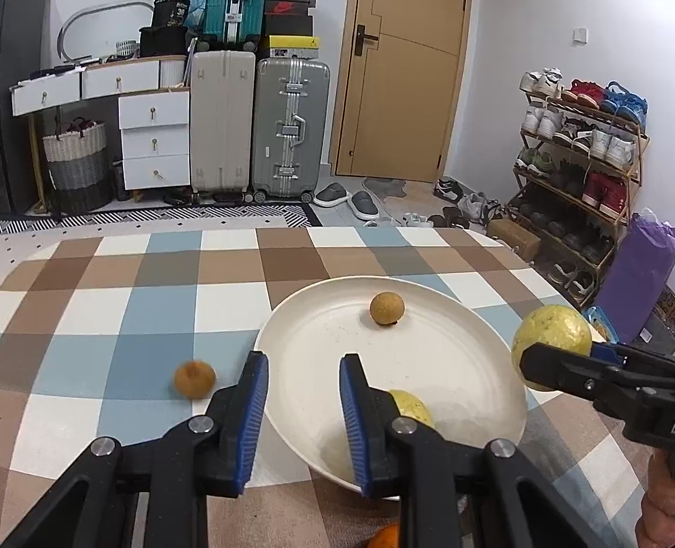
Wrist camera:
depth difference (the point at (296,87) farther than the yellow fruit at (412,405)): 117 centimeters
3D distance between the yellow fruit at (412,405) and the small brown fruit at (387,308): 12 centimeters
front-most of the small brown fruit at (387,308), the point at (487,219): the small brown fruit at (387,308)
the point at (176,68) distance from lens: 115 centimeters
the point at (327,396) camera depth: 21 centimeters
the point at (330,515) observed depth: 14 centimeters
